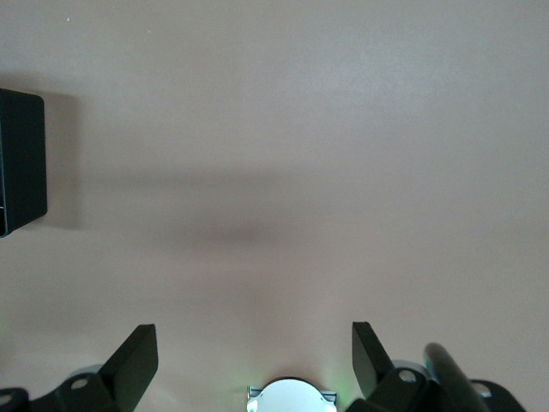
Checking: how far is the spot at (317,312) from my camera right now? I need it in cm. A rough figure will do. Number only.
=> 65
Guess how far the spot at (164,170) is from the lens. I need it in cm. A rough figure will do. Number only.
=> 60
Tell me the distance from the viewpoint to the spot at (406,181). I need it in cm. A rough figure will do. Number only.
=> 57
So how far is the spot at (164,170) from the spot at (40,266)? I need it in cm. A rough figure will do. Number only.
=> 35
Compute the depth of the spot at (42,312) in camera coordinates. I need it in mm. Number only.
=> 709
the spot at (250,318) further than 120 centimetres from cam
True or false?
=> False.
